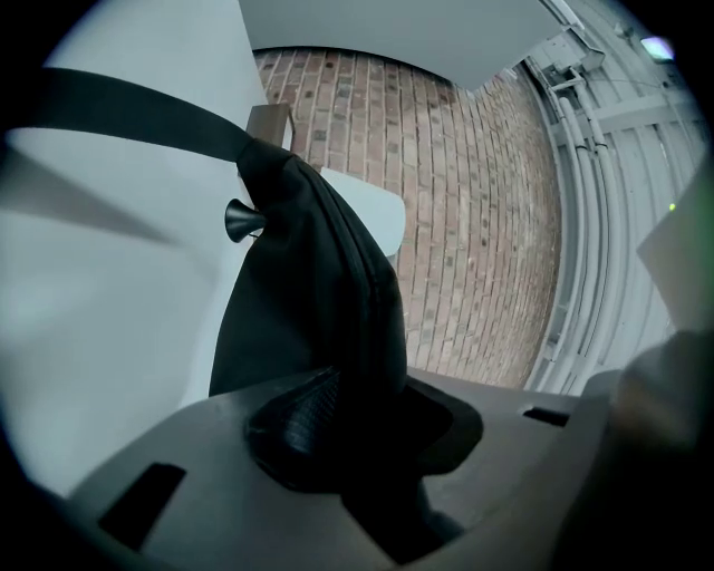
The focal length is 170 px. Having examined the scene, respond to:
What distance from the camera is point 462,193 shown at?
532 mm

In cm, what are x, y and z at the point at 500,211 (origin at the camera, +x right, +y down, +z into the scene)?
(62.7, -31.9, 58.0)

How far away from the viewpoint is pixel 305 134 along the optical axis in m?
0.40

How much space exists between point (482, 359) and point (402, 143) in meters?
1.03

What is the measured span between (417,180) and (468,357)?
0.79 meters

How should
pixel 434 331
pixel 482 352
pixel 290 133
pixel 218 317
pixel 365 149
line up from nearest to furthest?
pixel 218 317, pixel 290 133, pixel 365 149, pixel 434 331, pixel 482 352

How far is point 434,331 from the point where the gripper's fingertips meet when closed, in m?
0.59

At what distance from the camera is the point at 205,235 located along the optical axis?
0.23 meters

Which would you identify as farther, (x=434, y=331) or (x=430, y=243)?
(x=434, y=331)

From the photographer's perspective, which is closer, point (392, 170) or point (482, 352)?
point (392, 170)

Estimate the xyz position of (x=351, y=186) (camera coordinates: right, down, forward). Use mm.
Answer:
(-11, -176, 281)

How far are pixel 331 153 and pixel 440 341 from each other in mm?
777

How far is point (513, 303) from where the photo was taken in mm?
694

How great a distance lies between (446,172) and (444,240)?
10.10 inches

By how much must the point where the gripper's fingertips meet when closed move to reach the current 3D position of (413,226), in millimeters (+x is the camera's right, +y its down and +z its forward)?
(171, -238, 409)

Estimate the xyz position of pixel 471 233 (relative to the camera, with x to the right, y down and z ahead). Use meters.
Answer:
(0.437, -0.193, 0.567)

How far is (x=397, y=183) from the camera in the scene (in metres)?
0.48

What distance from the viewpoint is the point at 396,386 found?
0.08 metres

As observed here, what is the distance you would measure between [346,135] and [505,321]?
1.08 m

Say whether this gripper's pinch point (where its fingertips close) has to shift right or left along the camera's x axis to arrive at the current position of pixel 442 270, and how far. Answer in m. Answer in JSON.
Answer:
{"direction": "right", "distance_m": 0.294}

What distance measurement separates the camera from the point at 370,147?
44.8cm

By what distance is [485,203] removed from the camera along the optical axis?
0.56 m

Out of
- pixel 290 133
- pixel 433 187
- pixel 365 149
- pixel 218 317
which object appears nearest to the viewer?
pixel 218 317

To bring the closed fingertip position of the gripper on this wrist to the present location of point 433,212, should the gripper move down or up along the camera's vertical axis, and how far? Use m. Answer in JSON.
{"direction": "up", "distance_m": 0.297}

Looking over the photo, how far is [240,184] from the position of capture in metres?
0.31

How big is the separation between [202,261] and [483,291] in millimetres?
900
